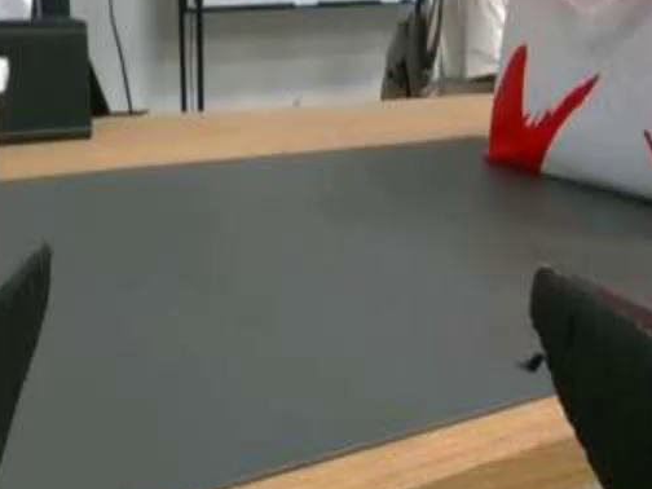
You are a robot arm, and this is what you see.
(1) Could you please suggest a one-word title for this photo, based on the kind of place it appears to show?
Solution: Workspace
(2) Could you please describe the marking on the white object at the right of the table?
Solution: Red, jagged, pointed shapes
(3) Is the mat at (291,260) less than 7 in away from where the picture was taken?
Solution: nope
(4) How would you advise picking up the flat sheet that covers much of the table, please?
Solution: Lift it by an edge
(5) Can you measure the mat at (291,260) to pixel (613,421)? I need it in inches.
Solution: approx. 11.8 in
